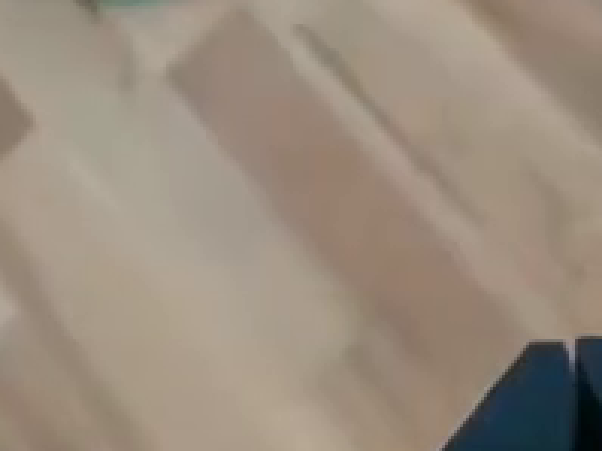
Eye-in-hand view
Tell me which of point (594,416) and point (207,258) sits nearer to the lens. Point (594,416), it seems.
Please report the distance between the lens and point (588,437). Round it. Looks like 8 cm.
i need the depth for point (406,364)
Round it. I'd say 30 cm.
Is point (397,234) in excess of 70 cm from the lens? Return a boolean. False
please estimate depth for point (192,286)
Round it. Around 33 cm.
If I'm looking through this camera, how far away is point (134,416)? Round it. Around 33 cm.
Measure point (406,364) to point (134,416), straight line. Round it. ~9 cm
